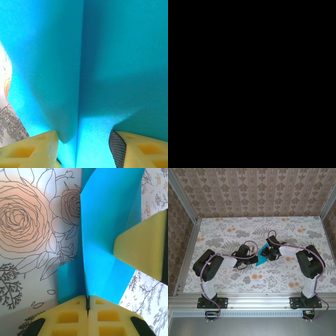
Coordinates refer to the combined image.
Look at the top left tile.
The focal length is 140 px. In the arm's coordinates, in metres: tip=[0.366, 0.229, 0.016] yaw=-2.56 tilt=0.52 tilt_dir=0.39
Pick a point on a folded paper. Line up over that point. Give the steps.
Folded paper: at (130, 52)
Going straight down, the gripper lands at: (87, 135)
Gap right in the image: about 0.023 m
Gap up in the image: about 0.058 m
Image right, in the arm's axes = (cos(yaw), sin(yaw)) = (cos(-2.56), sin(-2.56)) = (-0.836, -0.549)
Image up, in the arm's axes = (-sin(yaw), cos(yaw)) = (0.549, -0.836)
Move = gap right * image right + gap up * image up = 0.023 * (-0.836, -0.549) + 0.058 * (0.549, -0.836) = (0.013, -0.061) m
Target = tip + move = (0.366, 0.229) + (0.013, -0.061) = (0.379, 0.168) m
Distance to move = sqrt(0.013^2 + (-0.061)^2) = 0.062 m
Lined up before the move (within 0.02 m)? 0.062 >= 0.02, so no
